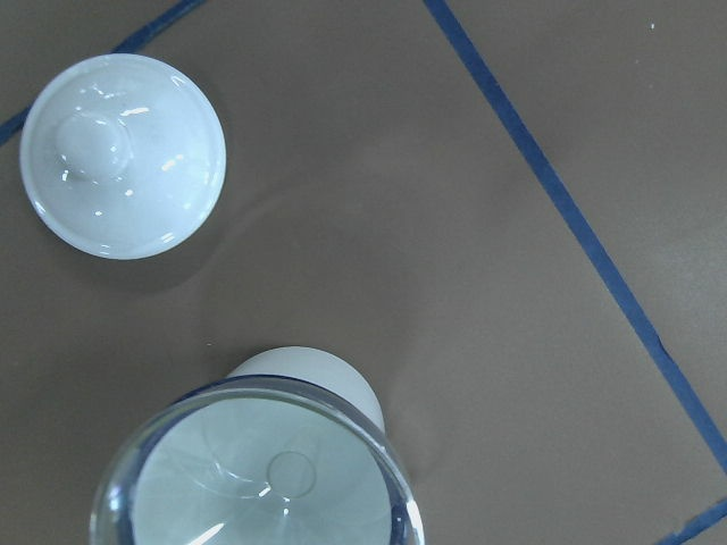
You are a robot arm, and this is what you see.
> How far away from the viewer does pixel column 253, row 338 sit, in millimetres? A rough figure will do. Spell it out.
Two hundred eighty-eight millimetres.
> Please give distance of pixel column 521, row 220 from pixel column 61, row 477. Report lengths in millimetres. A rough figure will do. Spell it out.
Two hundred eighty-nine millimetres.
> i need the depth for pixel column 61, row 477
Report lengths in millimetres. A rough figure will do. Spell it out.
Two hundred ninety-one millimetres.
> the depth at pixel column 521, row 220, in millimetres? A rough figure will do. Spell it out.
Two hundred eighty-five millimetres.
> i need the depth for pixel column 525, row 260
Report lengths in millimetres. A rough figure will do. Spell it out.
Two hundred eighty-six millimetres.
> Checking: how far is pixel column 468, row 259 from my camera right now, in millimetres? A rough figure will do. Spell it out.
Two hundred eighty-six millimetres.
> Estimate how far from the lens pixel column 540, row 282 is. Report lengths in millimetres. A rough figure will do. Spell it out.
Two hundred eighty-six millimetres.
